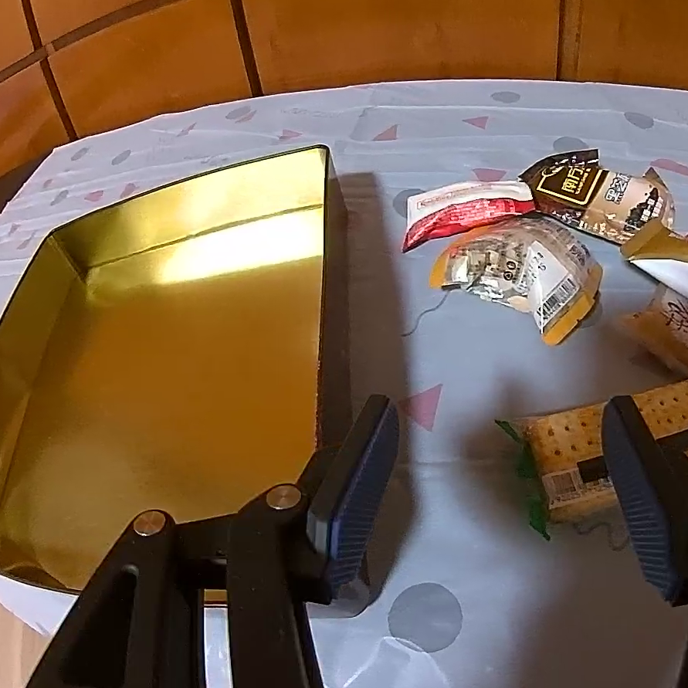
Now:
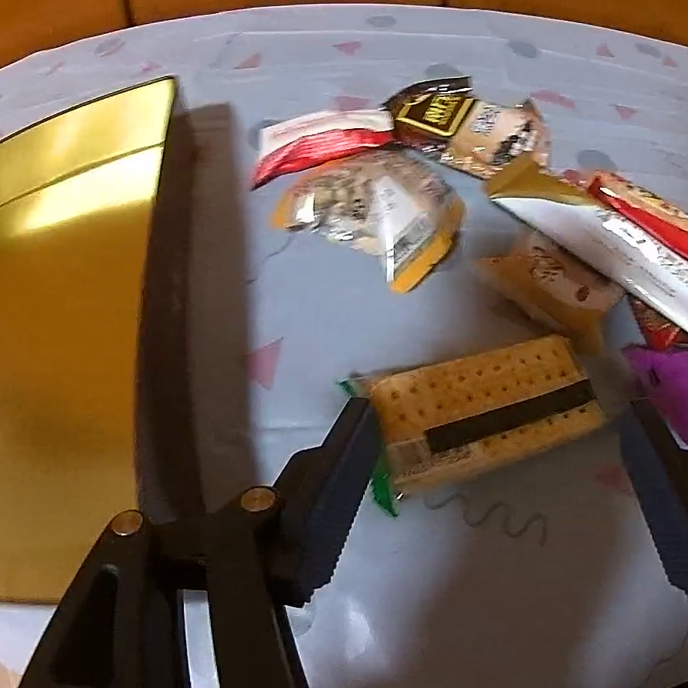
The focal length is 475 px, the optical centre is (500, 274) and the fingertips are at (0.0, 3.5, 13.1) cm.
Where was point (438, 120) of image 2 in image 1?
[573, 190]
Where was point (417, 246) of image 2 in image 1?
[565, 304]
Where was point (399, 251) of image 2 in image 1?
[549, 308]
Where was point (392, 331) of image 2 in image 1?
[544, 379]
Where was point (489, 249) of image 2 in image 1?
[629, 306]
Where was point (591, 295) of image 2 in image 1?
out of view
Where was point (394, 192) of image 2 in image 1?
[544, 256]
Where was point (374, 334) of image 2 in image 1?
[528, 381]
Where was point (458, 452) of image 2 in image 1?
[606, 482]
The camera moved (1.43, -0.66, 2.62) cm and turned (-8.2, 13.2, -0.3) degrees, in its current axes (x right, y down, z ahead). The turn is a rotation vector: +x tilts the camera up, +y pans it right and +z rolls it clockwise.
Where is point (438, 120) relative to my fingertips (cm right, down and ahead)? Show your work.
In image 1: (573, 190)
Lens distortion: too large to triangulate
Estimated depth ≈ 24.4 cm
Right of the camera ≈ -3.4 cm
Down from the camera ≈ -8.3 cm
Offset = (right, down, depth) − fingertips = (-3.4, -8.3, 24.4) − (0.0, 3.5, 13.1) = (-3.4, -11.8, 11.3) cm
Between the fingers? no
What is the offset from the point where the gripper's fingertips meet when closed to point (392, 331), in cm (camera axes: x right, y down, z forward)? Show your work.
In image 1: (544, 379)
Lens distortion: small
Without the rotation = (544, 379) rotated by (8.2, -13.2, 0.3) degrees = (434, 309)
Parallax in x = 434 − 392 = 42 px
Pixels from centre = 434 − 500 = -66 px
Depth = (focal length × move right − pixels from centre × move ahead) ÷ parallax = (475 × 1.43 − (-66) × 2.62) ÷ 42 = (679.25 − (-172.92)) ÷ 42 = 852.17 ÷ 42 = 20.3 cm
Right of the camera = (x − centre x) × depth ÷ focal length = (392 − 500) × 20.3 ÷ 475 = -4.6 cm
Down from the camera = (y − centre y) × depth ÷ focal length = (331 − 274) × 20.3 ÷ 475 = 2.4 cm
Offset = (right, down, depth) − fingertips = (-4.6, 2.4, 20.3) − (0.0, 3.5, 13.1) = (-4.6, -1.1, 7.2) cm
Between the fingers? no
